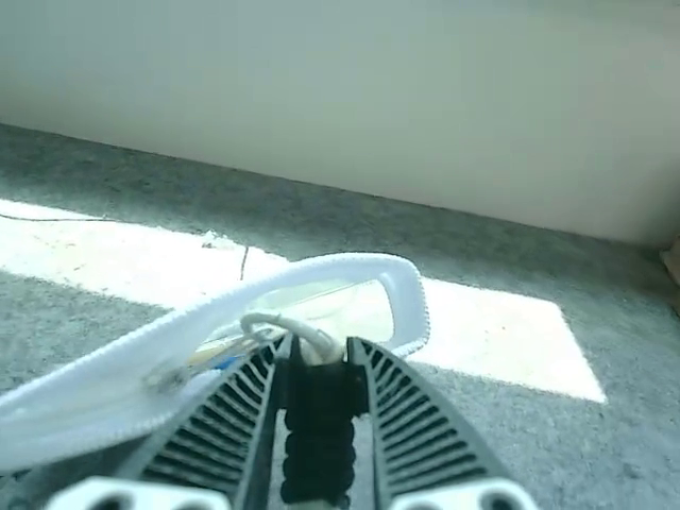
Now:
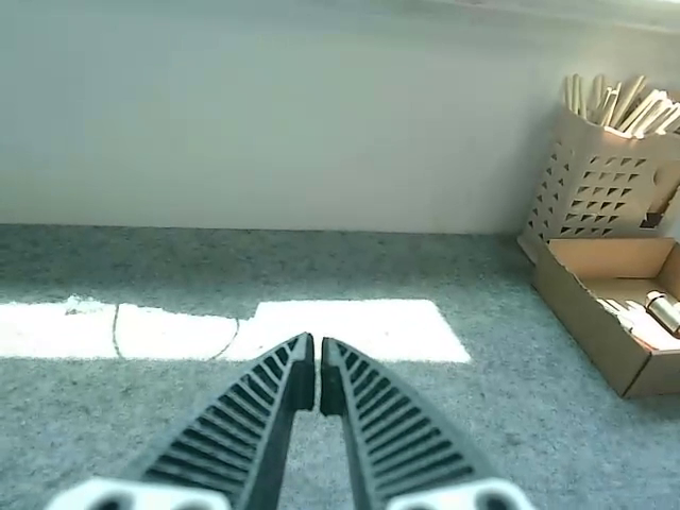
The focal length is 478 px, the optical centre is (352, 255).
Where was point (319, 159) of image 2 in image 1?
[460, 135]
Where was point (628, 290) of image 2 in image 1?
out of view
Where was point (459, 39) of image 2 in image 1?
[649, 23]
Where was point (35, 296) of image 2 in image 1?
[178, 225]
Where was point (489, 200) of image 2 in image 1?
[639, 206]
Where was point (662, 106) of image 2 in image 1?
out of view
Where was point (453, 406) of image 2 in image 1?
[566, 420]
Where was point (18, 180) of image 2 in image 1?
[174, 114]
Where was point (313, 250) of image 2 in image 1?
[436, 227]
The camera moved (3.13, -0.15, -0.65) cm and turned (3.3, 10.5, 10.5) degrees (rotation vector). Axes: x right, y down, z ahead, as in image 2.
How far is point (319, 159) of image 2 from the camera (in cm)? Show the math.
Same point in image 1: (460, 135)
Lens distortion: small
With the camera's turn undone = (460, 135) rotated by (-3.3, -10.5, -10.5) degrees = (350, 157)
Parallax in x = 350 − 319 = 31 px
Pixels from centre = 350 − 352 = -2 px
Depth = (focal length × move right − pixels from centre × move ahead) ÷ parallax = (478 × 3.13 − (-2) × (-0.65)) ÷ 31 = (1496.14 − 1.3) ÷ 31 = 1494.84 ÷ 31 = 48.2 cm
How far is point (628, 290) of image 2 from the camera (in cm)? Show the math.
Same point in image 1: out of view, so can't triangulate
Depth by eye ≈ 48.4 cm
